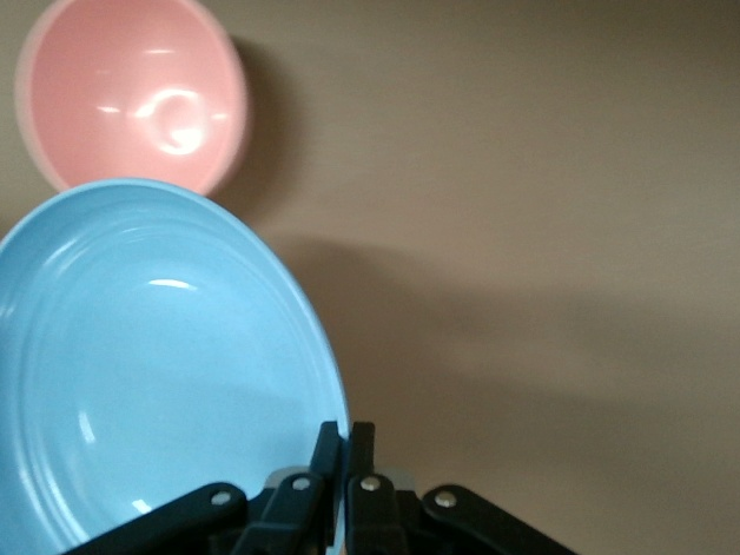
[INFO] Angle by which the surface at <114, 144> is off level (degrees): 33
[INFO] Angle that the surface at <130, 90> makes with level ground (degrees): 19
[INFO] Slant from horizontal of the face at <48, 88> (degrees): 68
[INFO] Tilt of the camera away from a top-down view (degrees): 9
